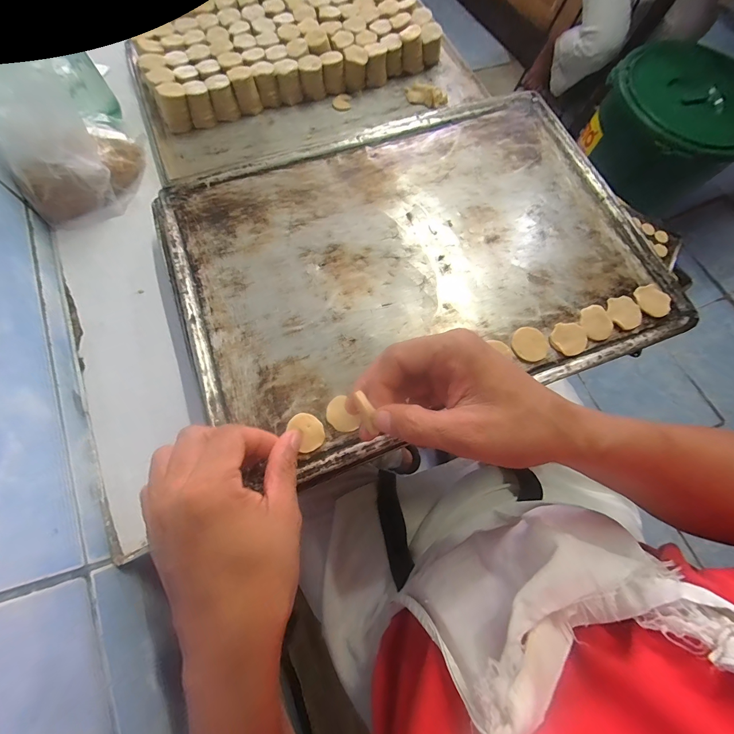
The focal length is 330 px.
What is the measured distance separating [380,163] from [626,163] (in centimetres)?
118.3

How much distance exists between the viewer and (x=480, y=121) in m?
0.39

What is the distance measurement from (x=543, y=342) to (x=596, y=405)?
117.3cm

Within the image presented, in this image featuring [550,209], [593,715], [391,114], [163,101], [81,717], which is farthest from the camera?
[391,114]

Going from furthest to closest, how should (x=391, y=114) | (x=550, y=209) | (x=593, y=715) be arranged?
(x=391, y=114) → (x=550, y=209) → (x=593, y=715)

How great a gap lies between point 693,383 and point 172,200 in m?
1.75

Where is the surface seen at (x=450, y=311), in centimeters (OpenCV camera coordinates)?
(7.7, -5.1, 30.3)

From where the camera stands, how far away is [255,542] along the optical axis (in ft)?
0.59

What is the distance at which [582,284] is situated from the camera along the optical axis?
31.8cm

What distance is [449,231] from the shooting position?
0.33m

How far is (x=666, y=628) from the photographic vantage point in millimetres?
178

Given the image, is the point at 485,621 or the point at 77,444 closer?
the point at 485,621

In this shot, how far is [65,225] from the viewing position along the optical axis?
40.5 centimetres

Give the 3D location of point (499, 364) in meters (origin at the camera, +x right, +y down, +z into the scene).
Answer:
(0.081, -0.001, 0.200)

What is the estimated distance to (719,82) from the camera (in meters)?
1.05

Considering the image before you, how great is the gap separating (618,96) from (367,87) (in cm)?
93.4

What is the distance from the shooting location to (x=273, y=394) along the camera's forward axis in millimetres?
282

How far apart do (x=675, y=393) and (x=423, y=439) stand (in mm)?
1562

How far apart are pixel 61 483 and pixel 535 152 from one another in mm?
567

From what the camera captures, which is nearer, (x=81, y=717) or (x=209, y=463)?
(x=209, y=463)

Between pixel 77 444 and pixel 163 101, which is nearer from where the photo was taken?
pixel 77 444

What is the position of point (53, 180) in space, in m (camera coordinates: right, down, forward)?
(-0.353, -0.210, 0.371)

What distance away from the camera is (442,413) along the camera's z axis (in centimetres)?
19.7
